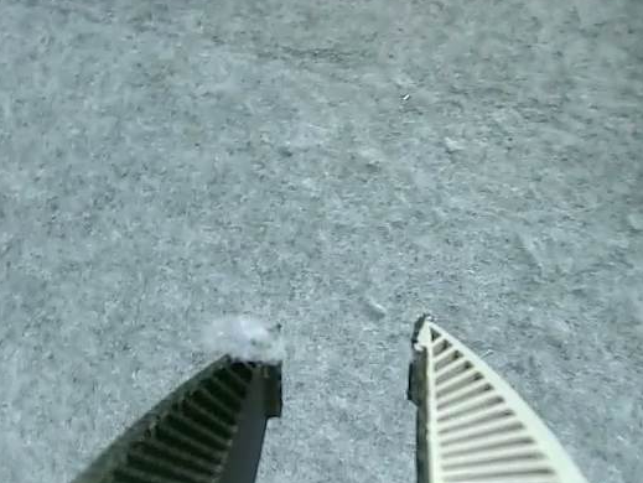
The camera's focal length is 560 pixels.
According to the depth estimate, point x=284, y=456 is 22 centimeters from the camera.
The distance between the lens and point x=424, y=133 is 22 centimeters.
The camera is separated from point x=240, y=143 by 24 centimeters.
